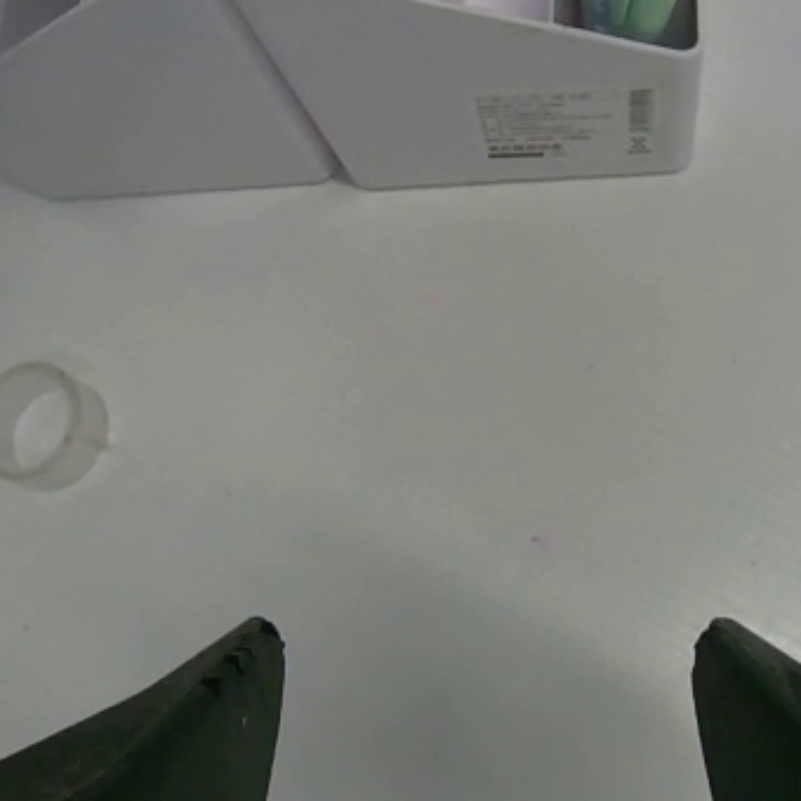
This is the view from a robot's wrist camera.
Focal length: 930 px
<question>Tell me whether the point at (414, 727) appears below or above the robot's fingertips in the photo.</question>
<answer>below</answer>
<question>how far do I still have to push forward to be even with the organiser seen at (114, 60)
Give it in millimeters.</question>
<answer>240</answer>
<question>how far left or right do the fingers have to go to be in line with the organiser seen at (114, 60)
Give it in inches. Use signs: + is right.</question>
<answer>-5.0</answer>
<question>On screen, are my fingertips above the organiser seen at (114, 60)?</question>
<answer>no</answer>
